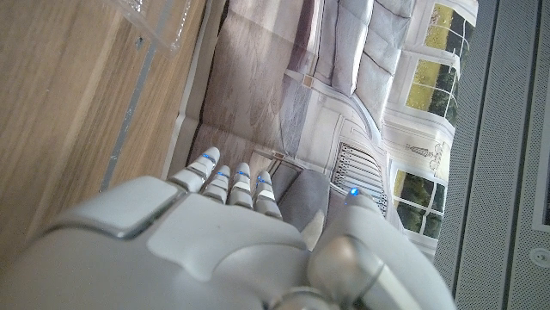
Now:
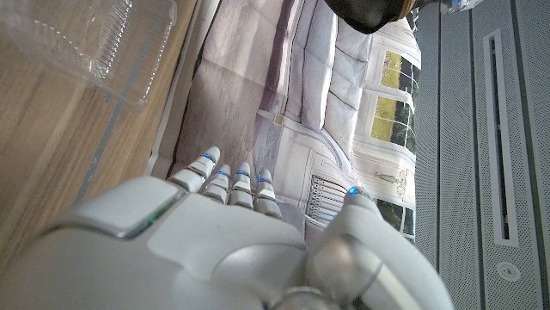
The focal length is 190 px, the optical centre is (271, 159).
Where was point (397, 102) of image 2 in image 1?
[441, 66]
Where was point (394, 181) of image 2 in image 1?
[428, 154]
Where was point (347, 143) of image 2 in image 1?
[378, 111]
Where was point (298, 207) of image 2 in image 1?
[323, 174]
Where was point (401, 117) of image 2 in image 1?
[444, 83]
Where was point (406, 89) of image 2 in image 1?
[454, 50]
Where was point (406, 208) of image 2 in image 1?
[437, 184]
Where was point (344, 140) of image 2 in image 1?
[375, 108]
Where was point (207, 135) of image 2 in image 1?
[233, 96]
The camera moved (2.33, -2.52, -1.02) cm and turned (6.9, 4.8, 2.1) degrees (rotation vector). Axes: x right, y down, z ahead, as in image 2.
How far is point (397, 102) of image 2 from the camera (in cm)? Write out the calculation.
In image 1: (441, 66)
Lens distortion: small, but non-square pixels can throw off triangulation
Depth ≈ 71.0 cm
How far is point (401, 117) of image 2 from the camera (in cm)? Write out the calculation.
In image 1: (444, 83)
Lens distortion: small, but non-square pixels can throw off triangulation
Depth ≈ 70.1 cm
